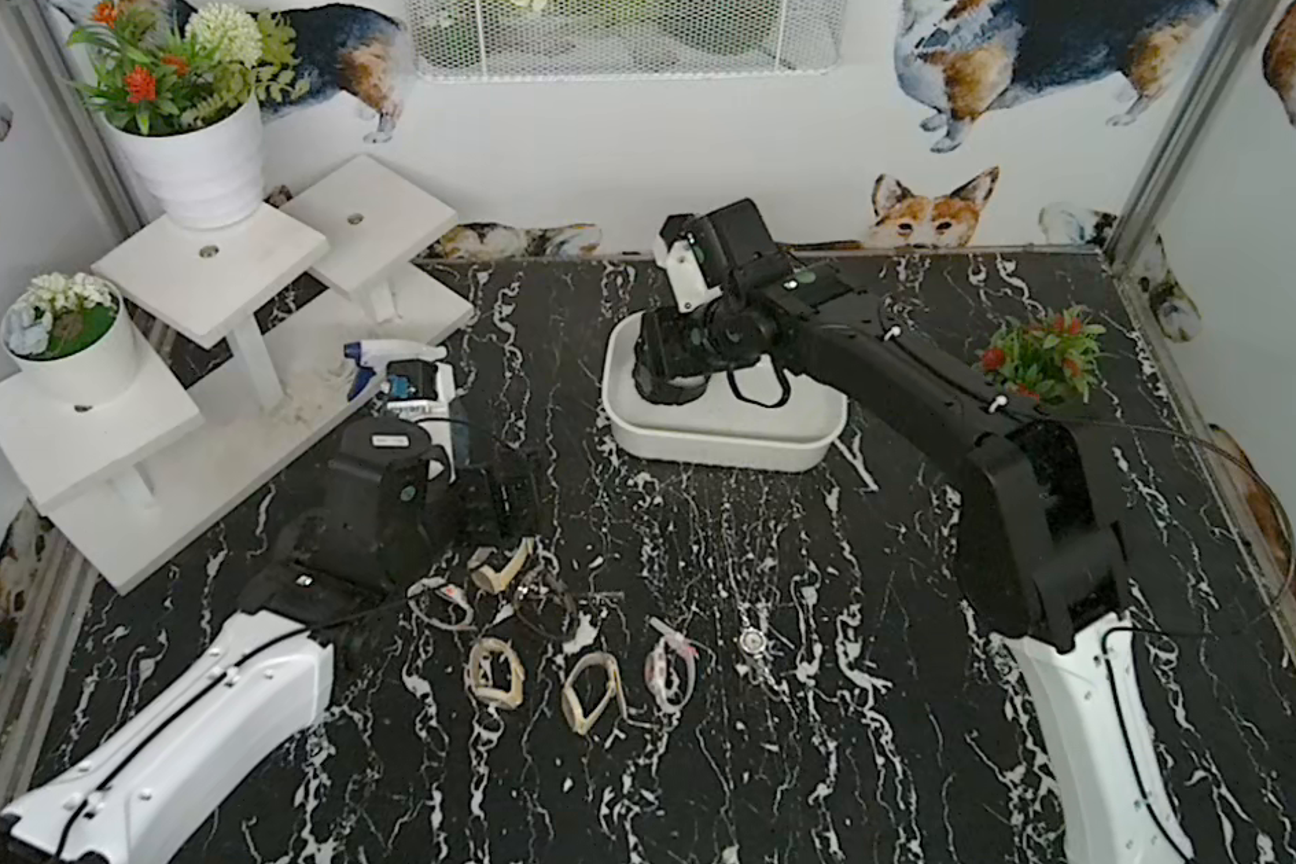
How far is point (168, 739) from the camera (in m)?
0.498
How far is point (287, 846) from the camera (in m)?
0.823
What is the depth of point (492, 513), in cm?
75.8
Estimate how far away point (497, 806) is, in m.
0.845
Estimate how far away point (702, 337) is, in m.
0.893
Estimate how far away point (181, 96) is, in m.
0.860
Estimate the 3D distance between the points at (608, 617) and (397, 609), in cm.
34.0
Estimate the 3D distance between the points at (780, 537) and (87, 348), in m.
0.646
